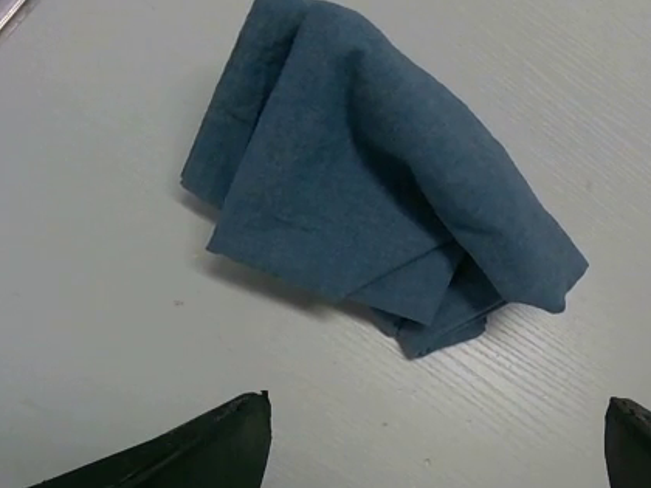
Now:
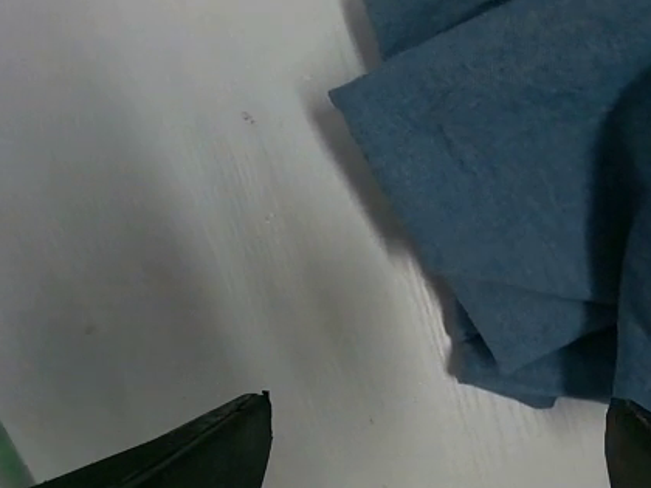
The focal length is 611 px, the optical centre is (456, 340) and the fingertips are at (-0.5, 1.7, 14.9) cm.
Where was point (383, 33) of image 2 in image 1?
[212, 198]
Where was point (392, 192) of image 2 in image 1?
[281, 273]
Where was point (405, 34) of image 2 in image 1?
[223, 189]
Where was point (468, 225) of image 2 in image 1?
[333, 257]
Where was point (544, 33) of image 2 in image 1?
[281, 130]
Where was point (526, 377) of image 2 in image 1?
[446, 319]
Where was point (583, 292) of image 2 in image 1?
[430, 243]
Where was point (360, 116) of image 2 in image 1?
[230, 247]
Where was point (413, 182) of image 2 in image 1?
[286, 258]
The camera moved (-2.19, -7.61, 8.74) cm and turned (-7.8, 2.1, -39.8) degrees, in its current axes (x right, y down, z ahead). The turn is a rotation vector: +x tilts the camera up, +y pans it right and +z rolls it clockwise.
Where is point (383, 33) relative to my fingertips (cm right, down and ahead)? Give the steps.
In image 1: (212, 198)
Lens distortion: small
With the camera's turn undone = (212, 198) rotated by (7.8, -2.1, 39.8) degrees = (360, -32)
Shift in y = -32 - 33 = -65 px
Pixels from centre = -32 - 340 = -372 px
Depth = (focal length * move down - pixels from centre * move ahead) / shift = (611 * (-7.61) - (-372) * 8.74) / (-65) = (-4649.71 - (-3251.28)) / (-65) = -1398.43 / (-65) = 21.5 cm
Right of the camera = (x - centre x) * depth / focal length = (383 - 456) * 21.5 / 611 = -2.6 cm
Down from the camera = (y - centre y) * depth / focal length = (33 - 340) * 21.5 / 611 = -10.8 cm
Offset = (right, down, depth) - fingertips = (-2.6, -10.8, 21.5) - (-0.5, 1.7, 14.9) = (-2.1, -12.5, 6.6) cm
Would closing now pinch that exact spot? no
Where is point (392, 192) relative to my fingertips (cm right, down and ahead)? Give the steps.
In image 1: (281, 273)
Lens distortion: small
With the camera's turn undone = (281, 273) rotated by (7.8, -2.1, 39.8) degrees = (368, 83)
Shift in y = 83 - 192 = -109 px
Pixels from centre = 83 - 340 = -257 px
Depth = (focal length * move down - pixels from centre * move ahead) / shift = (611 * (-7.61) - (-257) * 8.74) / (-109) = (-4649.71 - (-2246.18)) / (-109) = -2403.53 / (-109) = 22.1 cm
Right of the camera = (x - centre x) * depth / focal length = (392 - 456) * 22.1 / 611 = -2.3 cm
Down from the camera = (y - centre y) * depth / focal length = (192 - 340) * 22.1 / 611 = -5.4 cm
Offset = (right, down, depth) - fingertips = (-2.3, -5.4, 22.1) - (-0.5, 1.7, 14.9) = (-1.8, -7.1, 7.2) cm
Would closing now pinch that exact spot? no
